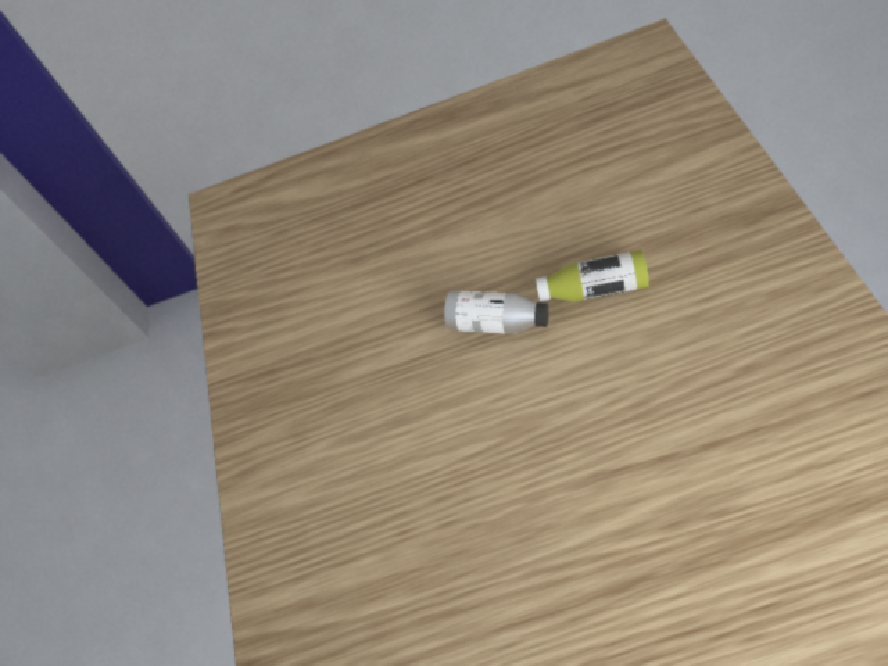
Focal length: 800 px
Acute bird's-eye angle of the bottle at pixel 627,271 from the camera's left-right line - 5 deg
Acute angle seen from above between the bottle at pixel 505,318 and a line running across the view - 12 deg
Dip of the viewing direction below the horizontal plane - 55 deg
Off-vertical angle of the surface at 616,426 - 90 deg
